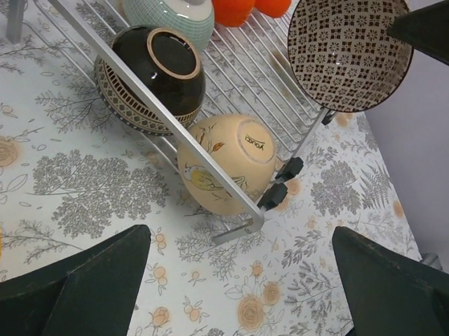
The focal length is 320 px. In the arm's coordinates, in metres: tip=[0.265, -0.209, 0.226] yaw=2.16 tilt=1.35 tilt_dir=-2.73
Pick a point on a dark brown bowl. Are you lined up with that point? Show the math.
Dark brown bowl: at (159, 55)
Spot straight below the gripper: (110, 282)
Gap right in the image ≈ -0.021 m, after correcting for the viewing angle (in raw pixels, the point is right of the landing spot)
Gap up in the image ≈ 0.180 m
Image right, in the arm's axes = (cos(yaw), sin(yaw)) = (cos(2.16), sin(2.16)) = (-0.556, 0.831)
Image up, in the arm's axes = (-sin(yaw), cos(yaw)) = (-0.831, -0.556)
Move = gap right · image right + gap up · image up = -0.021 · (-0.556, 0.831) + 0.180 · (-0.831, -0.556) = (-0.138, -0.118) m
Target = tip + move = (0.265, -0.209) + (-0.138, -0.118) = (0.127, -0.327) m
Length of the move = √((-0.138)² + (-0.118)²) = 0.182 m
Lined up (within 0.02 m)? 0.182 ≥ 0.02, so no
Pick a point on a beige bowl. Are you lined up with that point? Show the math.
Beige bowl: at (238, 142)
Spot straight below the gripper: (110, 282)
Gap right in the image ≈ 0.064 m
Gap up in the image ≈ 0.122 m
Image right, in the arm's axes = (cos(yaw), sin(yaw)) = (cos(2.16), sin(2.16)) = (-0.556, 0.831)
Image up, in the arm's axes = (-sin(yaw), cos(yaw)) = (-0.831, -0.556)
Move = gap right · image right + gap up · image up = 0.064 · (-0.556, 0.831) + 0.122 · (-0.831, -0.556) = (-0.137, -0.015) m
Target = tip + move = (0.265, -0.209) + (-0.137, -0.015) = (0.128, -0.224) m
Length of the move = √((-0.137)² + (-0.015)²) = 0.138 m
Lined up (within 0.02 m)? 0.138 ≥ 0.02, so no
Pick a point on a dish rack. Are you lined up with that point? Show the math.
Dish rack: at (264, 91)
Spot straight below the gripper: (110, 282)
Gap right in the image ≈ 0.187 m
Gap up in the image ≈ 0.320 m
Image right, in the arm's axes = (cos(yaw), sin(yaw)) = (cos(2.16), sin(2.16)) = (-0.556, 0.831)
Image up, in the arm's axes = (-sin(yaw), cos(yaw)) = (-0.831, -0.556)
Move = gap right · image right + gap up · image up = 0.187 · (-0.556, 0.831) + 0.320 · (-0.831, -0.556) = (-0.370, -0.023) m
Target = tip + move = (0.265, -0.209) + (-0.370, -0.023) = (-0.105, -0.232) m
Length of the move = √((-0.370)² + (-0.023)²) = 0.371 m
Lined up (within 0.02 m)? 0.371 ≥ 0.02, so no
